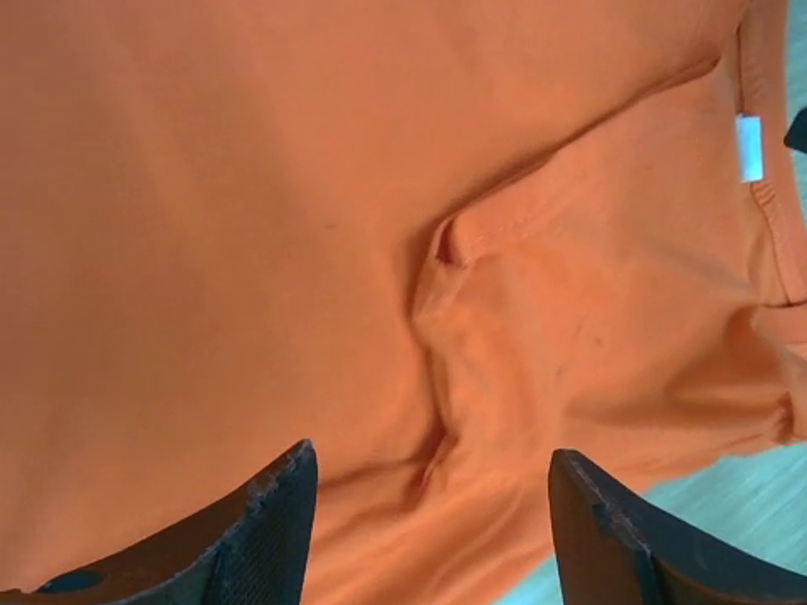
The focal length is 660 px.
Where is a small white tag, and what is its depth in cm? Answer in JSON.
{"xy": [750, 145], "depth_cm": 28.2}
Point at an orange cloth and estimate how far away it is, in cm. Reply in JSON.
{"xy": [190, 173], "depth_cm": 17.3}
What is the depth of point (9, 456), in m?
0.169
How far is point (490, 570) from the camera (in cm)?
26.7
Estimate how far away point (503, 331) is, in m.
0.238
